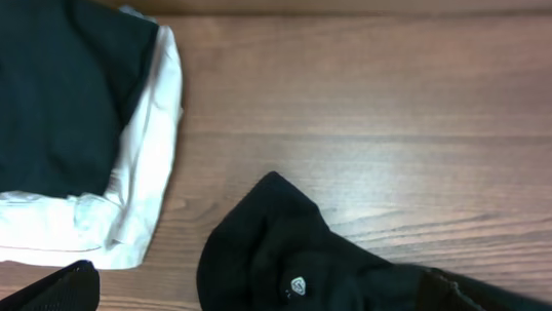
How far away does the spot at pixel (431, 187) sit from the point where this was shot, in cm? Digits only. 41.0
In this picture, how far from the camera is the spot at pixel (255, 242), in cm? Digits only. 37.1
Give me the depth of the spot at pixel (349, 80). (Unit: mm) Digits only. 438
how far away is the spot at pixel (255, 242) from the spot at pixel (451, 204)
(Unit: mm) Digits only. 238
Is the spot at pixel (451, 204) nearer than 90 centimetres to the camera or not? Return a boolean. True
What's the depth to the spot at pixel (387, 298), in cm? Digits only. 35.9
